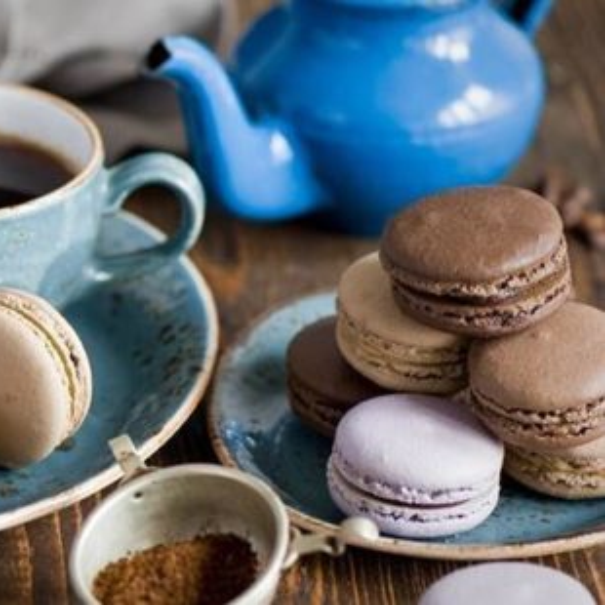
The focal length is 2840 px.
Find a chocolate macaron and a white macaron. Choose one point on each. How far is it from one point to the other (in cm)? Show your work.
Chocolate macaron: at (479, 260), depth: about 73.5 cm
White macaron: at (14, 371), depth: about 74.2 cm
Gap in the image plane: about 12.3 cm
Depth gap = 74.2 - 73.5 = 0.7 cm
Distance = sqrt(gap in the image plane^2 + depth gap^2) = sqrt(12.3^2 + 0.7^2) = 12.3 cm
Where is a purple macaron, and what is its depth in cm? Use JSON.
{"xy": [414, 465], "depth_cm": 72.4}
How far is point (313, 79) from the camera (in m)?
0.88
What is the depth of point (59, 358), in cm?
74.5
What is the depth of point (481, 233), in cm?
74.4
